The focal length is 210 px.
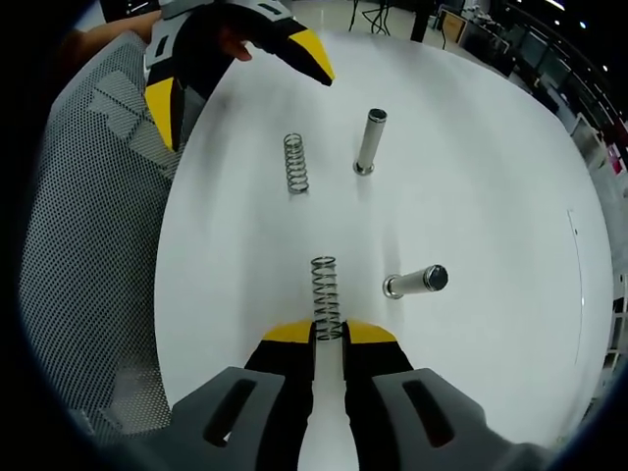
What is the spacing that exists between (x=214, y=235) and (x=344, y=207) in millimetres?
100

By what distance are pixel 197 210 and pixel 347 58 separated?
30.2 centimetres

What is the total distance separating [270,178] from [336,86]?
0.15 metres

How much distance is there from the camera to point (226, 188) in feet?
0.51

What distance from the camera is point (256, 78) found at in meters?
0.21

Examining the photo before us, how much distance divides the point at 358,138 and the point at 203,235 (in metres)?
0.15

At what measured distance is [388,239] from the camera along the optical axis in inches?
5.56

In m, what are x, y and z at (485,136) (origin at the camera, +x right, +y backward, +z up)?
(0.213, -0.188, 0.126)

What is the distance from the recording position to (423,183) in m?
0.16

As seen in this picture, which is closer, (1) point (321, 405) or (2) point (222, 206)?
(1) point (321, 405)

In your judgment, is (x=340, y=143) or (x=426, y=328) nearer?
(x=426, y=328)

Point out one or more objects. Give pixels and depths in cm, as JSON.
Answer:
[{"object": "pin", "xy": [417, 281], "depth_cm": 8.4}, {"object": "spring", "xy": [324, 288], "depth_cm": 13.0}]

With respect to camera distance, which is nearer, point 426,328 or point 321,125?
point 426,328

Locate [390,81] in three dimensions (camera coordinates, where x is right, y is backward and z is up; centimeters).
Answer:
(9.0, -21.3, 20.1)

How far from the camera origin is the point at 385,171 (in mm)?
160

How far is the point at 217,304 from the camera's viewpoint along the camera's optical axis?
0.12 meters

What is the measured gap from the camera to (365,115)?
0.18 meters

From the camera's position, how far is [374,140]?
12.6 cm
